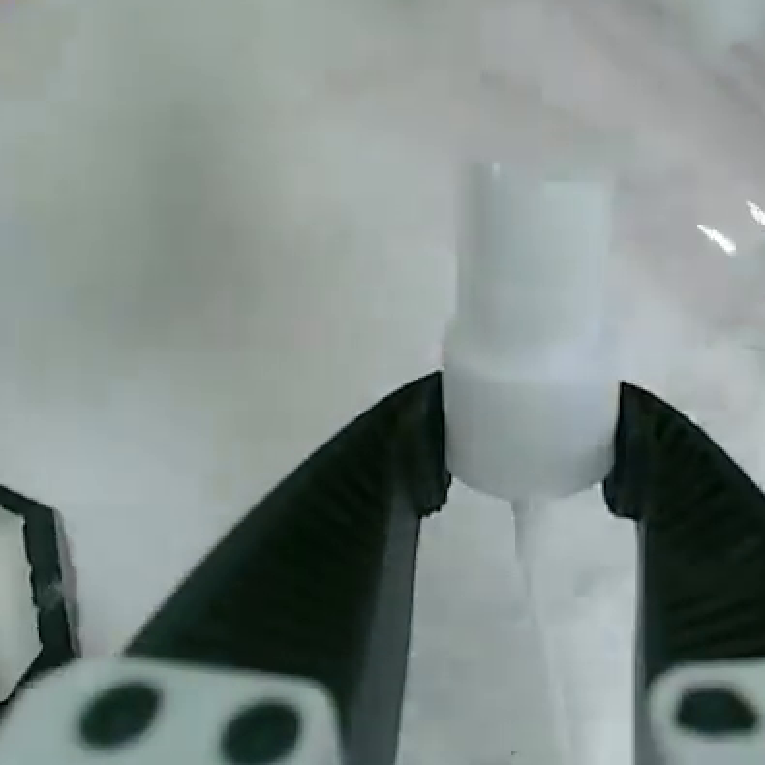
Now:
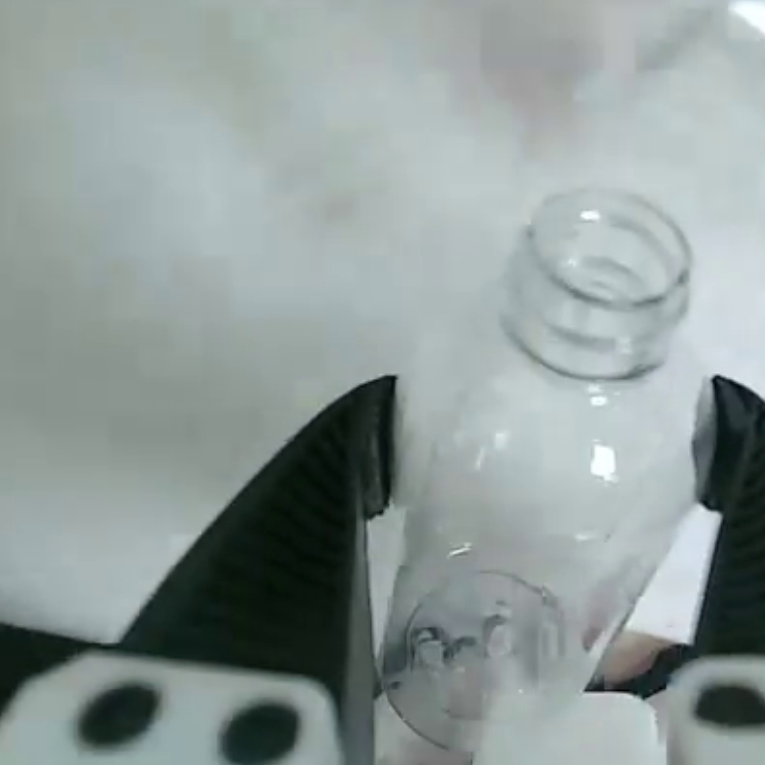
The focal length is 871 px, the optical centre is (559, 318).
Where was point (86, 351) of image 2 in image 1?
hidden
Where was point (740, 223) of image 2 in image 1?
out of view
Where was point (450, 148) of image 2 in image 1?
hidden
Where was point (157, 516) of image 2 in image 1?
hidden
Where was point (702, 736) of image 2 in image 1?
on the gripper
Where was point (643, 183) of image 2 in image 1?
hidden
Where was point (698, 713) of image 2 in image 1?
on the gripper
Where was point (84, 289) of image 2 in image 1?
hidden
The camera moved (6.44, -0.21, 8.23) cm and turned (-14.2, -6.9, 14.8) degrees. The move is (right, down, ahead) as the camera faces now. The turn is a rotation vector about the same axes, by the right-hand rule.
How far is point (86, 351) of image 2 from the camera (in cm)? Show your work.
In image 1: hidden, so can't triangulate
Estimated depth: about 16.7 cm
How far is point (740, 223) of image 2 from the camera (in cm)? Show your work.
In image 1: out of view, so can't triangulate
Estimated depth: about 14.9 cm
